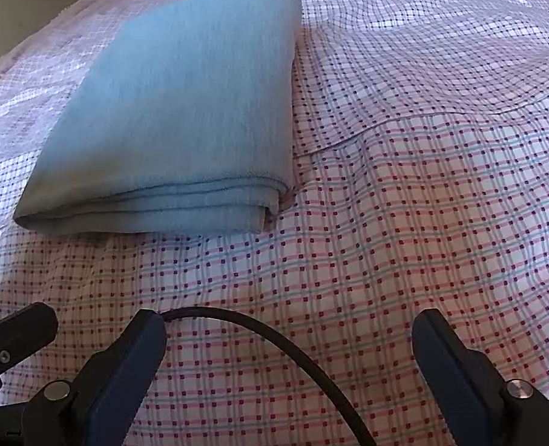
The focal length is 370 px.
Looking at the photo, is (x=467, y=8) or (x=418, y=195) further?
(x=467, y=8)

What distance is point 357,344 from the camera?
130 mm

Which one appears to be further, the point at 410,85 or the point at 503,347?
the point at 410,85

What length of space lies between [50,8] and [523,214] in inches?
126.96

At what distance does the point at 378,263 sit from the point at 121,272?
12.2 cm

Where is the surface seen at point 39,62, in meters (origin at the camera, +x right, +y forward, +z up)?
(-0.398, 0.489, 0.265)

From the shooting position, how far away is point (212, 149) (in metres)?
0.156

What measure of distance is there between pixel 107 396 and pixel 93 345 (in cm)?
10.4

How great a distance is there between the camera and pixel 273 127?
15.8cm

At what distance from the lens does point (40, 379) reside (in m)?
0.155

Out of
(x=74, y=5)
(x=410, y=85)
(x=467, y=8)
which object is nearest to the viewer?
(x=410, y=85)

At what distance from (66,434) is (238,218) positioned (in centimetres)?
11.1

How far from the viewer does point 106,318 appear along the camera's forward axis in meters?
0.164

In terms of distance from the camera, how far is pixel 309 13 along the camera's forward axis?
1.045 ft

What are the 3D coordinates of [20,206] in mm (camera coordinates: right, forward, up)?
(-150, 181, 9)

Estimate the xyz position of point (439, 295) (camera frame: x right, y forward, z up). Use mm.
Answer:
(63, 130, -28)

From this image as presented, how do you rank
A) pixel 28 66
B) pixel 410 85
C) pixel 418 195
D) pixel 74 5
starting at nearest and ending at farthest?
pixel 418 195 < pixel 410 85 < pixel 28 66 < pixel 74 5

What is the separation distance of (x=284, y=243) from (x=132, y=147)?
0.089 m

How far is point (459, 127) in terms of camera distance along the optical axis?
0.531 feet

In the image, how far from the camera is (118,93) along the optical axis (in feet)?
0.679

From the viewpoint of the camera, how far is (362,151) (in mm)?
169

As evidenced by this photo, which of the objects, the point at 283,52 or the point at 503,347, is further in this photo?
the point at 283,52

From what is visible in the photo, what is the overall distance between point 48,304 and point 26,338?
6.2 cm
